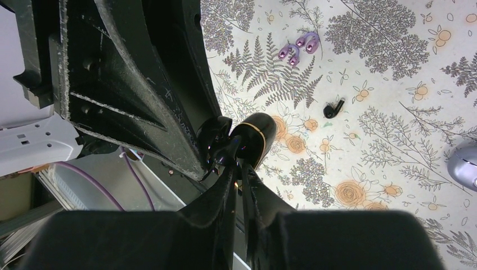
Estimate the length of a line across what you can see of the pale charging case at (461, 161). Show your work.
True span ≈ 4.1 cm
Opposite edges: (461, 148), (461, 184)
Span in pixels = 184 - 148 = 36 px
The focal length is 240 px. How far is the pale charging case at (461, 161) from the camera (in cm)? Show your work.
Distance from the camera = focal length · true span / span in pixels = 240 · 4.1 / 36 = 27.3 cm
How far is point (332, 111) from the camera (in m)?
0.326
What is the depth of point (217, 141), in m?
0.137
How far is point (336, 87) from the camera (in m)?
0.325
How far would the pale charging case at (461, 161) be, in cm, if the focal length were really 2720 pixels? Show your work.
Distance from the camera = focal length · true span / span in pixels = 2720 · 4.1 / 36 = 309.8 cm
